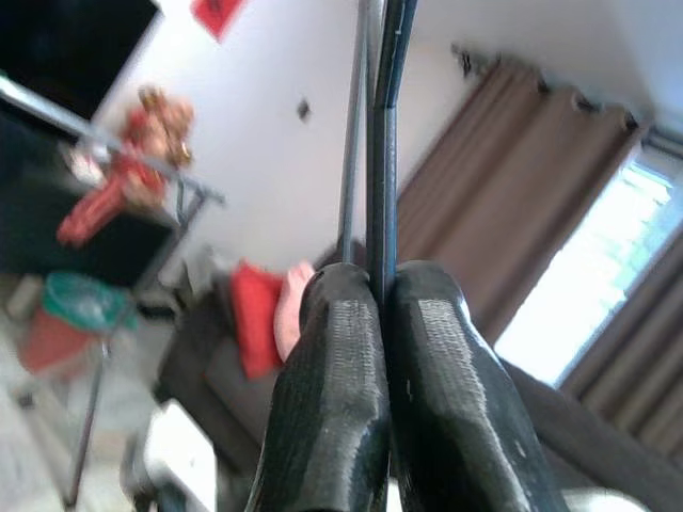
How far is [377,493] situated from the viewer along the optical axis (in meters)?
0.060

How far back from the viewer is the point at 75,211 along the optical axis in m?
0.926

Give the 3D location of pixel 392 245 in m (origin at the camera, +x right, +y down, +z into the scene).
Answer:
(0.010, -0.002, 0.087)

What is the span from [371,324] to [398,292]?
12mm

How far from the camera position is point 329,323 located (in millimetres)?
69

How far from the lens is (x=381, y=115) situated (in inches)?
3.32

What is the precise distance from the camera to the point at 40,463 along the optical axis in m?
1.019

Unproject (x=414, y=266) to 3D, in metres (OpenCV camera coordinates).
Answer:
(0.014, 0.002, 0.086)

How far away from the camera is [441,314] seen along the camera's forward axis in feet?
0.230

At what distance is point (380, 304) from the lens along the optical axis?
0.083 m

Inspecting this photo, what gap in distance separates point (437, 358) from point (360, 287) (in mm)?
23

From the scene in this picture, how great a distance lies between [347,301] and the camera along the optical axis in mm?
74

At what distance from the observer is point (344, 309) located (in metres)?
0.072

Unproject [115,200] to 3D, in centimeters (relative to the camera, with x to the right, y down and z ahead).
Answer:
(-51.5, -12.3, 96.2)
